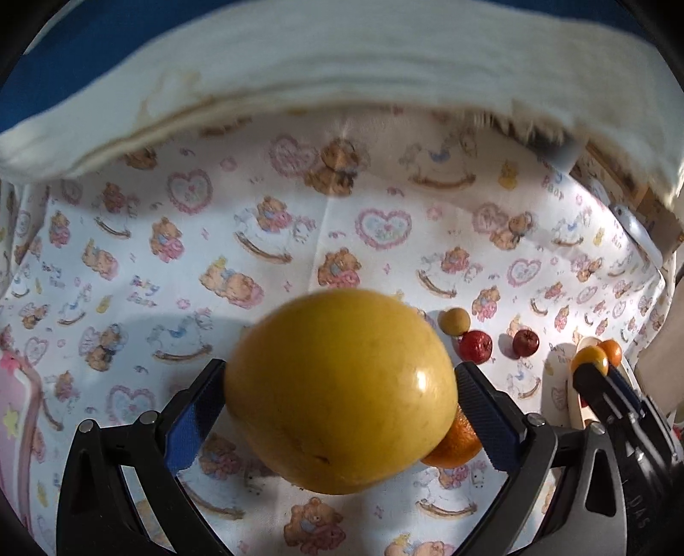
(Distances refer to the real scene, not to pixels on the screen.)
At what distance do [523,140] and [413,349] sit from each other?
15.7cm

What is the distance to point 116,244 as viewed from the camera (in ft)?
0.50

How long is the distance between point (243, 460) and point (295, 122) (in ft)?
0.58

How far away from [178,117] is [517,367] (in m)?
0.27

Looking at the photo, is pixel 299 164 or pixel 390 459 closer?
pixel 390 459

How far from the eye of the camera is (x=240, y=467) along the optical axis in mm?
102

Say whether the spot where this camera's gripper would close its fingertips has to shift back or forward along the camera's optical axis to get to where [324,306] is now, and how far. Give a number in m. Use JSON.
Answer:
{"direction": "back", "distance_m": 0.052}

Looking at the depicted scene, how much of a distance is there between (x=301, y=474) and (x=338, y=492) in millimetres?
17

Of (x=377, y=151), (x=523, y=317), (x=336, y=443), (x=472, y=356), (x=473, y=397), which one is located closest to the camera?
(x=336, y=443)

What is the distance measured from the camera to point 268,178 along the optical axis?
14.2cm

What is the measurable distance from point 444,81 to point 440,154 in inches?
2.96

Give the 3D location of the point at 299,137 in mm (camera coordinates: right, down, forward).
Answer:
(-22, -79, 124)

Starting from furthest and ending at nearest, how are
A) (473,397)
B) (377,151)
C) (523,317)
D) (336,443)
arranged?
(523,317) > (377,151) > (473,397) > (336,443)

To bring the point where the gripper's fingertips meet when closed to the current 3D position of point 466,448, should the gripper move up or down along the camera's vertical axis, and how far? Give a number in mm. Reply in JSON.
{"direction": "down", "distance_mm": 45}

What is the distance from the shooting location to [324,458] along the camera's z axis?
0.06 m

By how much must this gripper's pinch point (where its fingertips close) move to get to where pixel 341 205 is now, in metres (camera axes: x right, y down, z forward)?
(0.001, -0.083, 0.023)

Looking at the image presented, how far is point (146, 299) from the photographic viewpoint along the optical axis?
0.15 meters

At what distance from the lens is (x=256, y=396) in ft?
0.23

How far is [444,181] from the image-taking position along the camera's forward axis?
0.14m

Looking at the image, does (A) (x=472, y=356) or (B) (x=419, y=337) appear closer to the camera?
(B) (x=419, y=337)

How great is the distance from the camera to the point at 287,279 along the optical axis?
181 mm

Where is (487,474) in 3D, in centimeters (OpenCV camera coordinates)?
(9.5, 12.1, 11.6)

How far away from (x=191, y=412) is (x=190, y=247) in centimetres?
13.0

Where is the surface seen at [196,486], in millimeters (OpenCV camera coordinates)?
(-72, 100, 87)

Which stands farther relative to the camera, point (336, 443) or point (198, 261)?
point (198, 261)

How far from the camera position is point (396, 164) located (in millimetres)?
132

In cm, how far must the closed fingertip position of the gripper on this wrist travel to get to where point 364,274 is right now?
7.3
